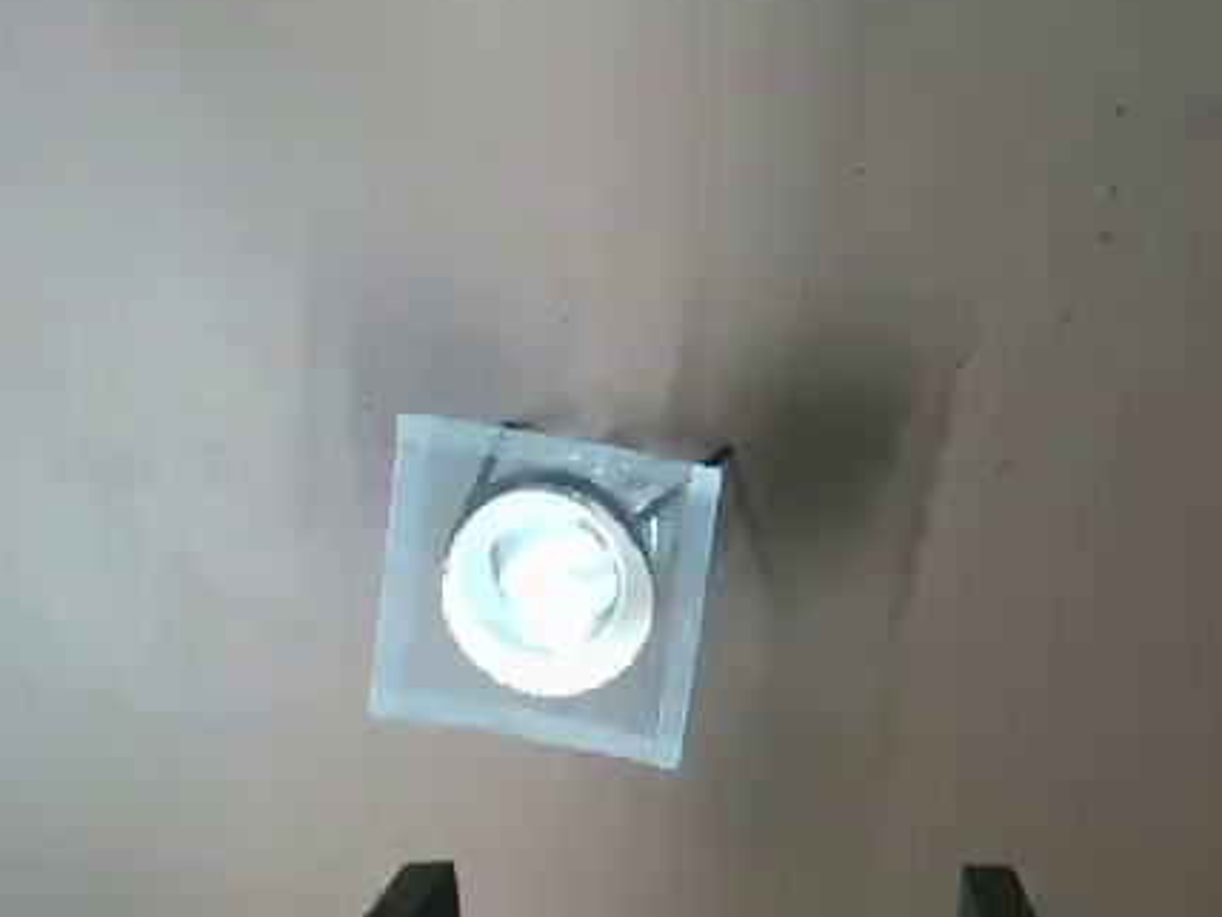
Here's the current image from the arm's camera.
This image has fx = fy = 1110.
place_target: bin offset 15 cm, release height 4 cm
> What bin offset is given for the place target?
The bin offset is 15 cm.
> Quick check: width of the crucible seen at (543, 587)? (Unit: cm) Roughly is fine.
9 centimetres.
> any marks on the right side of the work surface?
Small dark specks
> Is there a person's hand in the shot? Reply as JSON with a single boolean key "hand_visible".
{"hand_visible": false}
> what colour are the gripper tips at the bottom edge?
Black
